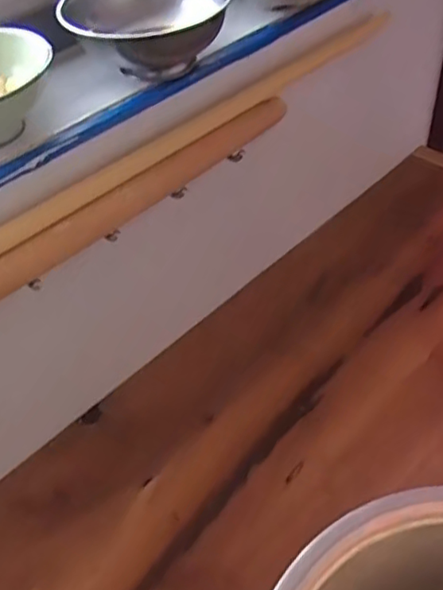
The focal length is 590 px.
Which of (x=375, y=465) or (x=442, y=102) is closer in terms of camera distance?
(x=375, y=465)

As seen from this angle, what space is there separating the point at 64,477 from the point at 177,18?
0.46 meters

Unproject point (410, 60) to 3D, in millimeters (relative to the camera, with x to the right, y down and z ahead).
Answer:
(307, -381, 950)

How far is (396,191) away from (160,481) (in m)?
0.51

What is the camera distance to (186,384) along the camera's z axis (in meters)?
0.68

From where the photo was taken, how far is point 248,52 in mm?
573

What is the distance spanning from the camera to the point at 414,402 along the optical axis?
2.068 ft

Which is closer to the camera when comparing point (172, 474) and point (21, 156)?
point (21, 156)

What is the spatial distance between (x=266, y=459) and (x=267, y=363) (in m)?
0.12

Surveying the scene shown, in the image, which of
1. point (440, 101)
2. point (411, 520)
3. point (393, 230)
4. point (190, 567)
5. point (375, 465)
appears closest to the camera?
point (411, 520)

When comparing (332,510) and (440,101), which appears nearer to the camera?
(332,510)

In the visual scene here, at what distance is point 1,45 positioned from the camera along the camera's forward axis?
0.49 meters

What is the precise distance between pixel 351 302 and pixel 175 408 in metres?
0.26

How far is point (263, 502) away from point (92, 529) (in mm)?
165

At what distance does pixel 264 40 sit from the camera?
574 mm

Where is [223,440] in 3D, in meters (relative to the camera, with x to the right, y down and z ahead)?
(0.003, 0.154, 0.629)

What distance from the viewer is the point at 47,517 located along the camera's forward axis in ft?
1.93

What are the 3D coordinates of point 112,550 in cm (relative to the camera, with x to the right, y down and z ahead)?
(-10.0, 23.5, 55.1)

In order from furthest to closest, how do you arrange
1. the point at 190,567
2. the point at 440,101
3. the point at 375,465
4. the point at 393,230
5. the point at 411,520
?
the point at 440,101 → the point at 393,230 → the point at 375,465 → the point at 190,567 → the point at 411,520

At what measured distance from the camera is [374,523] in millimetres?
450

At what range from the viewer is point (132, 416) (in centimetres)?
66.2

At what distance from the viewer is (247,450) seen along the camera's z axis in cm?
61.9

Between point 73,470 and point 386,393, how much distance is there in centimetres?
34.1
